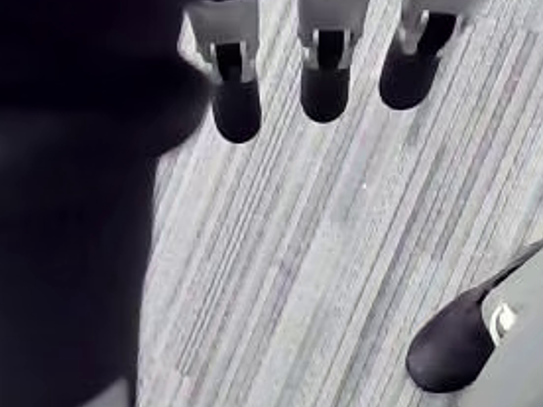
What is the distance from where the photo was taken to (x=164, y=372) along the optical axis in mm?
685

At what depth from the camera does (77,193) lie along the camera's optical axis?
56 millimetres

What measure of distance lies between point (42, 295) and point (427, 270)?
58.1cm

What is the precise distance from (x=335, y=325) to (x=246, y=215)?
0.528 feet

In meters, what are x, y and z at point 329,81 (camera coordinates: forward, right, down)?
(0.184, 0.018, -0.037)

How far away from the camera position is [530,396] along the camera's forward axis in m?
0.19

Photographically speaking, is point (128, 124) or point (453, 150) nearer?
point (128, 124)

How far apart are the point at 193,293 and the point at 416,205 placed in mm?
271

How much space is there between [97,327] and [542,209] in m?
0.60

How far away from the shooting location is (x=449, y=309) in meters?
0.57

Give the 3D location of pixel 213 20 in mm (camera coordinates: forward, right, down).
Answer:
(138, -13, -42)

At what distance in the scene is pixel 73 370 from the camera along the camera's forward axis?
0.211ft

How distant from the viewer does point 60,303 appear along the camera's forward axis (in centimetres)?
6.1

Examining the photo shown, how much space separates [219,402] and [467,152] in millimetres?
382

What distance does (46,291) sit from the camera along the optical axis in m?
0.06

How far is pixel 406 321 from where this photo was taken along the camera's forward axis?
0.60 m

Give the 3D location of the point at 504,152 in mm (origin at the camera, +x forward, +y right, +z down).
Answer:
(608, 235, -50)

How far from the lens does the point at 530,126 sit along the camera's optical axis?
60.7cm

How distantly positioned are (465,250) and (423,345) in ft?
0.34

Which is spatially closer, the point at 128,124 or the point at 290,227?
the point at 128,124
